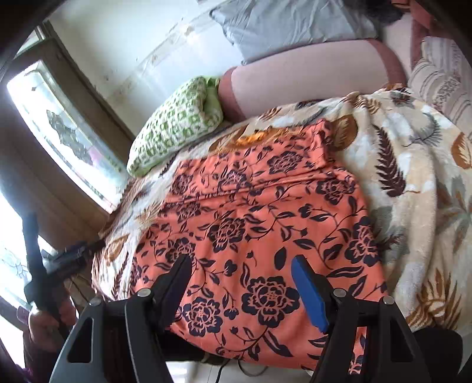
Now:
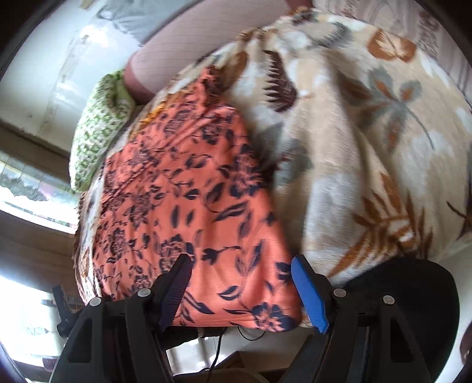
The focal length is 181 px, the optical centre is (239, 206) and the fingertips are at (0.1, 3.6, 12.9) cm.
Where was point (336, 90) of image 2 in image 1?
[437, 198]
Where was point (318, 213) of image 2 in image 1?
[401, 285]
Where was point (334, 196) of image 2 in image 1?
[414, 276]
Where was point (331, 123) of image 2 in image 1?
[429, 224]
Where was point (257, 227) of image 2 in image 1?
[369, 290]
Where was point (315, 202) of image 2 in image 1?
[403, 277]
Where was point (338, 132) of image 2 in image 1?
[431, 232]
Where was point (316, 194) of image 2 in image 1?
[405, 272]
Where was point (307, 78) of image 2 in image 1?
[418, 176]
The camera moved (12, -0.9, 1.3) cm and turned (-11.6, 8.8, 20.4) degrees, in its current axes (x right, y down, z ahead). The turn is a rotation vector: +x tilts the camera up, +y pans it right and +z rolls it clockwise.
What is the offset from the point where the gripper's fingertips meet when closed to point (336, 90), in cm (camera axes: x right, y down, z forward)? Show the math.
In image 1: (437, 198)
Lens distortion: too large to triangulate
Estimated depth ≈ 14.5 cm
Right of the camera ≈ 10.6 cm
Down from the camera ≈ -12.6 cm
Offset = (right, down, depth) - fingertips = (10.6, -12.6, 14.5) - (0.1, 3.6, 12.9) = (10.5, -16.2, 1.6) cm
Between the fingers? no
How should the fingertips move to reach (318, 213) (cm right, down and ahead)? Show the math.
In image 1: (401, 285)
Lens distortion: too large to triangulate
Estimated depth ≈ 14.3 cm
Right of the camera ≈ 6.7 cm
Down from the camera ≈ 0.5 cm
Offset = (right, down, depth) - fingertips = (6.7, 0.5, 14.3) - (0.1, 3.6, 12.9) = (6.6, -3.1, 1.4) cm
Between the fingers? no
